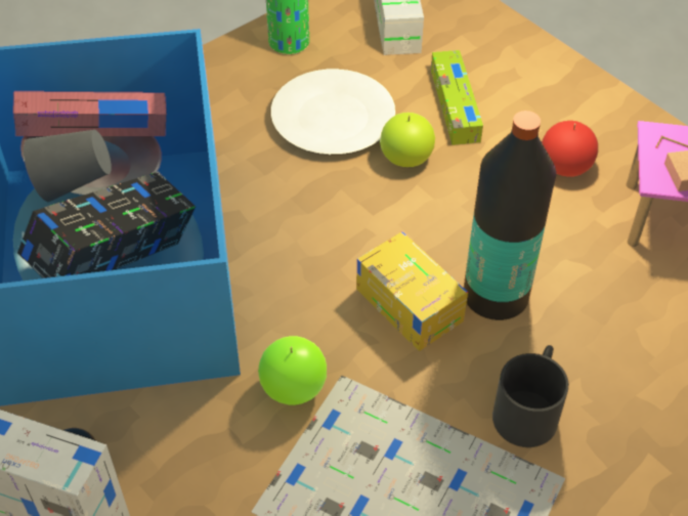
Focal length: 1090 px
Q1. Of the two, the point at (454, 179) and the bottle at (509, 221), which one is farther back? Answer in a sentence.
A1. Checking the point at (454, 179) against the bottle at (509, 221), the farther from the camera turns out to be the point at (454, 179).

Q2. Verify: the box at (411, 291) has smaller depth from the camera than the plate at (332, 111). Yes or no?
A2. Yes

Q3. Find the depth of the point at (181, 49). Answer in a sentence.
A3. Looking through the camera, the point at (181, 49) is about 1.45 m away.

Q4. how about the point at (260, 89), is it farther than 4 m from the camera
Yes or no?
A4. No

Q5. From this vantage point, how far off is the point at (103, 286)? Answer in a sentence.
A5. The range from the camera to the point at (103, 286) is 1.18 m.

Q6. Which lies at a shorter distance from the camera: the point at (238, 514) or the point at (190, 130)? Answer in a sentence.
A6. Of the point at (238, 514) and the point at (190, 130), the one in front from the camera's view is the point at (238, 514).

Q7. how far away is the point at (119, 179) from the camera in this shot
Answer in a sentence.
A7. The point at (119, 179) appears at a camera distance of 1.41 m.

